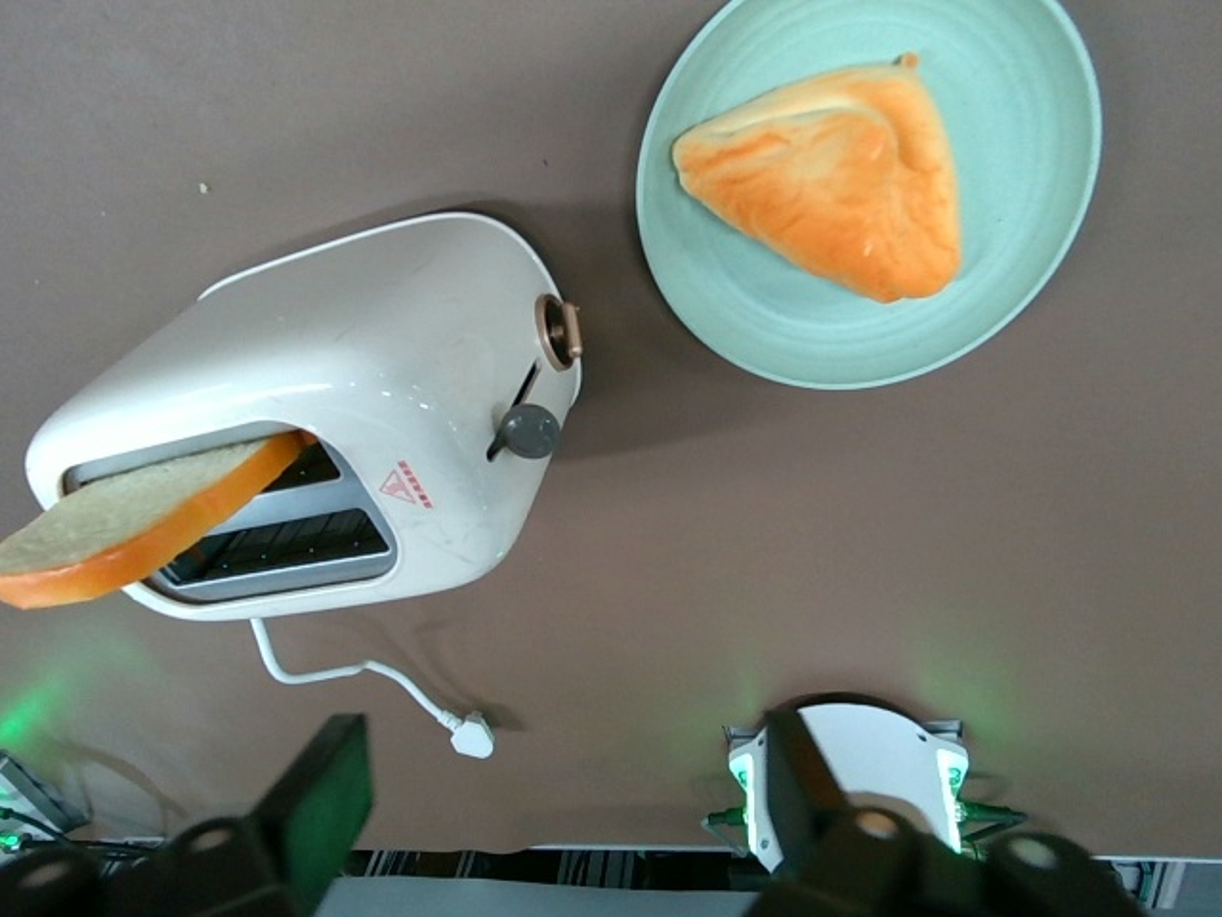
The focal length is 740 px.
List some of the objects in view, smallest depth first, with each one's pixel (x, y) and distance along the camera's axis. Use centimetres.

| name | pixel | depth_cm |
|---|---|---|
| bread slice | [107, 535] | 25.8 |
| white toaster | [432, 363] | 28.1 |
| bread slice | [848, 174] | 30.5 |
| light blue plate | [1014, 85] | 31.1 |

